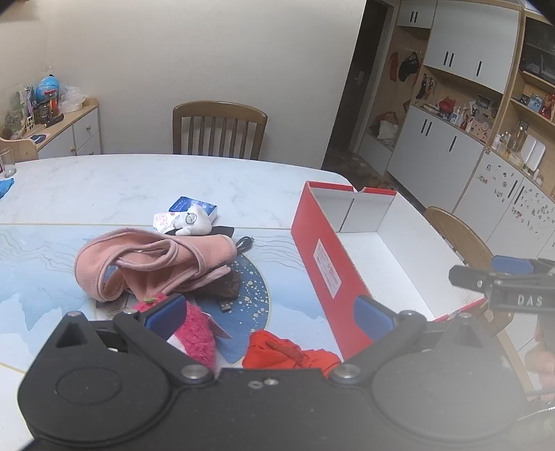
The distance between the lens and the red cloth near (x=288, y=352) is 23 cm.
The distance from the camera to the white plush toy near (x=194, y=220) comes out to 37 cm.
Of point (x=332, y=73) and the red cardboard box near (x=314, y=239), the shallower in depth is the red cardboard box near (x=314, y=239).
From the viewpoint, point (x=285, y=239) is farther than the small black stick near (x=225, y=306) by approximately 14 cm.
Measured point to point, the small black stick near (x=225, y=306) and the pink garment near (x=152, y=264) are 11 cm apart.
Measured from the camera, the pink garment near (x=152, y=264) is 25 cm away.
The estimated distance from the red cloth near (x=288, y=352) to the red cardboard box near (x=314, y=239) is 18 cm.
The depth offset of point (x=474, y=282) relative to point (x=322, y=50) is -86 cm.
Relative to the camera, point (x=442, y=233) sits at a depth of 67 cm.
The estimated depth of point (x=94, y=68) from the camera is 81 cm.
